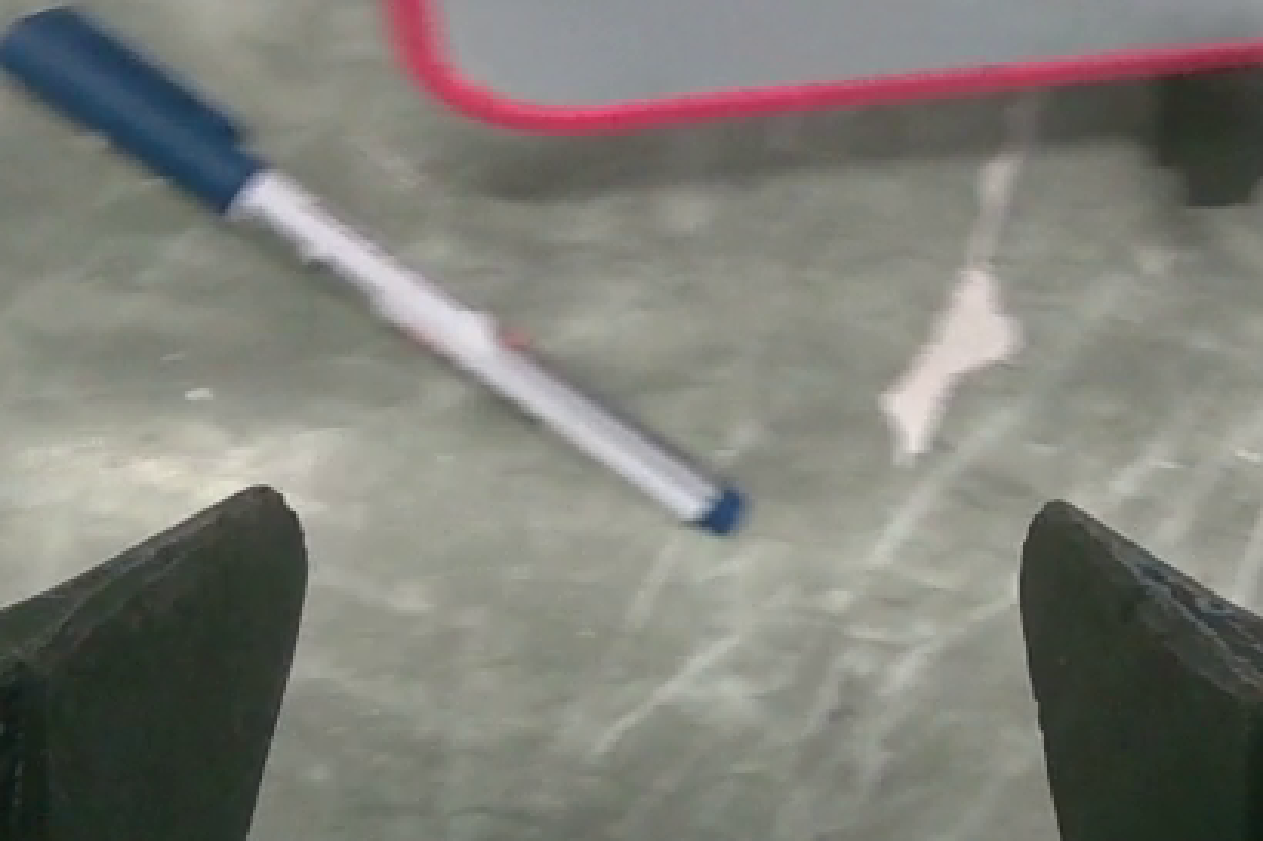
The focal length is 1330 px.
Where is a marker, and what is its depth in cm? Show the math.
Pixel: (84, 72)
Opposite edges: (15, 24), (737, 524)
Apparent size = sqrt((737 - 15)^2 + (524 - 24)^2) = 878 px
True size: about 14.4 cm
Distance = focal length * true size / apparent size = 1330 * 14.4 / 878 = 21.8 cm
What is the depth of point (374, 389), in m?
0.228
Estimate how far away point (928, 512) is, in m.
0.253
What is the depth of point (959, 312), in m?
0.245
